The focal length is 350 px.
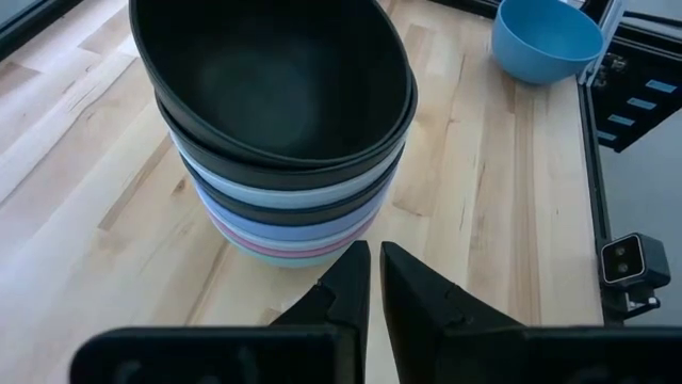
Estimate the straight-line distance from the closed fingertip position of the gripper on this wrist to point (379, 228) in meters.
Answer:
0.25

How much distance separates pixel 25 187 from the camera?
13.10 inches

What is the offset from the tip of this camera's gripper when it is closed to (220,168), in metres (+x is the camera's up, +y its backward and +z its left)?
(0.032, -0.055, 0.069)

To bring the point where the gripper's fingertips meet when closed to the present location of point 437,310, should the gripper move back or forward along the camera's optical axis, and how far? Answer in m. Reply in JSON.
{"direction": "back", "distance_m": 0.047}

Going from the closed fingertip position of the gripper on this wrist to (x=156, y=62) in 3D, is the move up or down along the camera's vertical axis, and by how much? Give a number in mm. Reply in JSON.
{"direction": "up", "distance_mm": 87}

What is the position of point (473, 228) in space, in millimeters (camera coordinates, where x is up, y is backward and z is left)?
(-37, -375, -141)

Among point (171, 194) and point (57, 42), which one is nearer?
point (171, 194)

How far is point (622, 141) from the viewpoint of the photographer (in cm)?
70.7

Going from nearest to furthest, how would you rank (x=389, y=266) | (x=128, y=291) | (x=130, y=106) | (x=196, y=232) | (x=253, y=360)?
(x=253, y=360) → (x=389, y=266) → (x=128, y=291) → (x=196, y=232) → (x=130, y=106)

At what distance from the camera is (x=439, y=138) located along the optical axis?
435mm

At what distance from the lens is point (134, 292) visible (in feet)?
0.98

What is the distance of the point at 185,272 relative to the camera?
1.026 ft

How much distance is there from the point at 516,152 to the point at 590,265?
0.16m

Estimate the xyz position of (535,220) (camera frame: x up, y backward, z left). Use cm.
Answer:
(-2.9, -39.2, -21.9)

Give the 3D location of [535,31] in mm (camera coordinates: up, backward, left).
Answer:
(255, -532, -298)

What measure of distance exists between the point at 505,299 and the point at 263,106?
11.39 inches

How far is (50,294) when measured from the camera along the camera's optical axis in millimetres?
288

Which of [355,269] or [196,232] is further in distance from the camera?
[196,232]

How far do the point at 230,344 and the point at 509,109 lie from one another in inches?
20.73

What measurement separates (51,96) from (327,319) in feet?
1.60

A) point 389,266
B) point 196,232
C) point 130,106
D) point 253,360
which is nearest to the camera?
point 253,360

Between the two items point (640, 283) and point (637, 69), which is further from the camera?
point (637, 69)

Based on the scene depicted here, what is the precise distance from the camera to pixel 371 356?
29.7cm

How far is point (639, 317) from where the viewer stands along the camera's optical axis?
0.34 m

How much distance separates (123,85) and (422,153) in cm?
37.1

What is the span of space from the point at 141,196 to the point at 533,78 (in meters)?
0.52

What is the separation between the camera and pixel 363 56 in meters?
0.23
